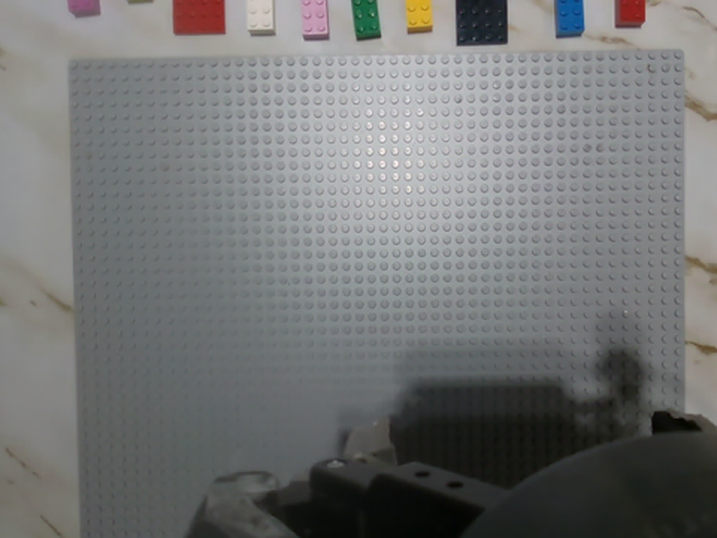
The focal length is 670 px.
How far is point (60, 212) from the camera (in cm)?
42.8
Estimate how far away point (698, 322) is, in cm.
42.8
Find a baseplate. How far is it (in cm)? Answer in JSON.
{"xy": [380, 226], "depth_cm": 42.7}
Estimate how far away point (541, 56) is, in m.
0.424
